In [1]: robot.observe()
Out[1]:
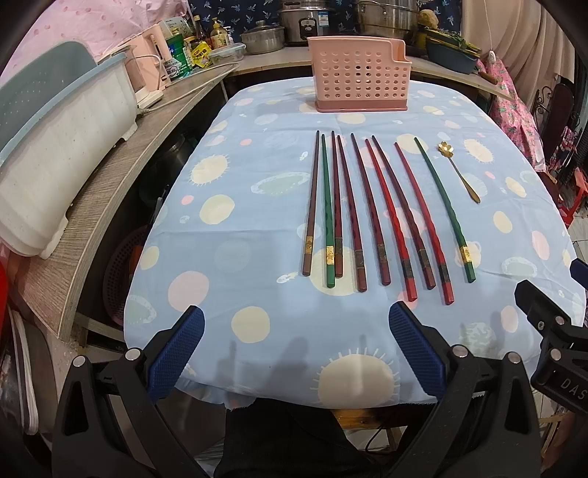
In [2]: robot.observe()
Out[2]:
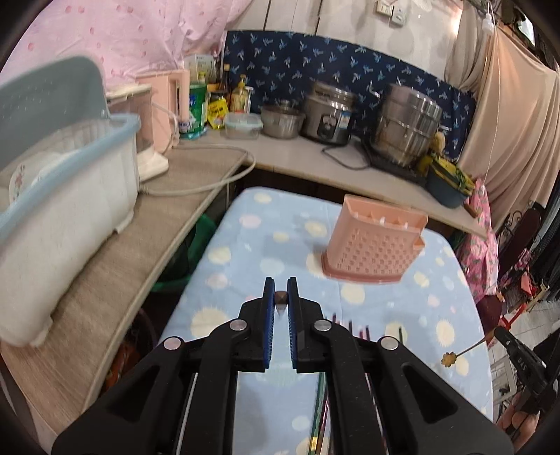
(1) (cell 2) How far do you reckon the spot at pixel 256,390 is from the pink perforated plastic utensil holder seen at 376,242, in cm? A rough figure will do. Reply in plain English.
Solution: My estimate is 29 cm.
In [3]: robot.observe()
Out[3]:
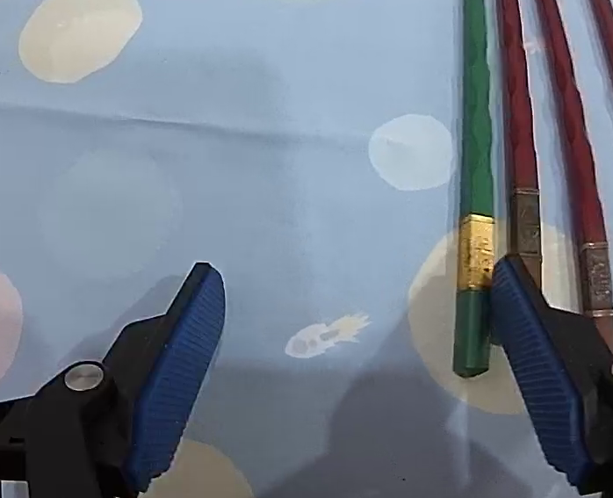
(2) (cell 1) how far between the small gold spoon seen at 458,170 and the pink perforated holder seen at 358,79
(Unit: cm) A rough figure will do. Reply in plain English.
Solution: I get 23 cm.
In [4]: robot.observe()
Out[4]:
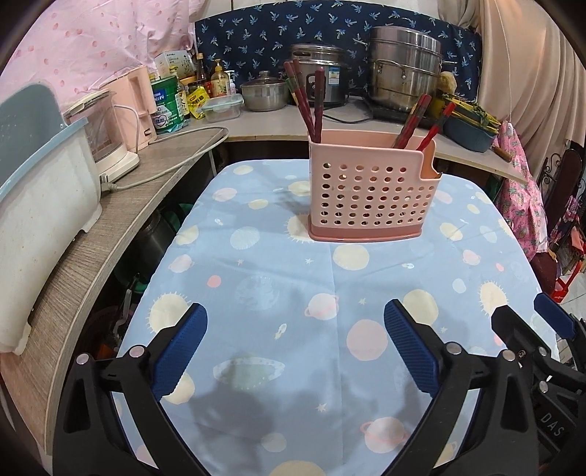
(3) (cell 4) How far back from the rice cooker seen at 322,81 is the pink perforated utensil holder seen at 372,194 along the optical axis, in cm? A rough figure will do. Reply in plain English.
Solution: The pink perforated utensil holder seen at 372,194 sits 10 cm further back.
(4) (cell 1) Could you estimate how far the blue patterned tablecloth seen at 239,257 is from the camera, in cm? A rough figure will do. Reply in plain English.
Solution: The blue patterned tablecloth seen at 239,257 sits about 23 cm away.
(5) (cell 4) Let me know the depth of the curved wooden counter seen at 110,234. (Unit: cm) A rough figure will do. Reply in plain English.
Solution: Looks like 26 cm.
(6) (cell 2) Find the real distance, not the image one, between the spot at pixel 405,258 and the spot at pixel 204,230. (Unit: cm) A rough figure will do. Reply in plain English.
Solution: Straight line: 62 cm.
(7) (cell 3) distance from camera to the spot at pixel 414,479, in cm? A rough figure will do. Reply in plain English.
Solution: Somewhere near 11 cm.
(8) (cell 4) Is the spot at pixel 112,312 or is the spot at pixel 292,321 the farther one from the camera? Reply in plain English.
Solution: The spot at pixel 112,312 is the farther one.
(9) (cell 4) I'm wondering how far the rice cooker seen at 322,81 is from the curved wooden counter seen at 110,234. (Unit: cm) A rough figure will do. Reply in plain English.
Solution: My estimate is 35 cm.
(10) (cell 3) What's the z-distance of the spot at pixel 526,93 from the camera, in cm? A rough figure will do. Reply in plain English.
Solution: The camera is 14 cm from the spot at pixel 526,93.
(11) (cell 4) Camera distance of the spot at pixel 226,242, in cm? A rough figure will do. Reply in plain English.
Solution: That's 33 cm.
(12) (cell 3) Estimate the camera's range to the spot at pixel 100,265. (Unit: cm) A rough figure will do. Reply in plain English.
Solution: Somewhere near 13 cm.
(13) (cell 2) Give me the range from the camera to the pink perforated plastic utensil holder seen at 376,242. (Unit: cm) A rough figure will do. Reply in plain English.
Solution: Its depth is about 33 cm.
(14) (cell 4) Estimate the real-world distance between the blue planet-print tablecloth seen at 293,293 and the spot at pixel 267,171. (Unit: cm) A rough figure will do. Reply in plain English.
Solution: Best guess: 31 cm.
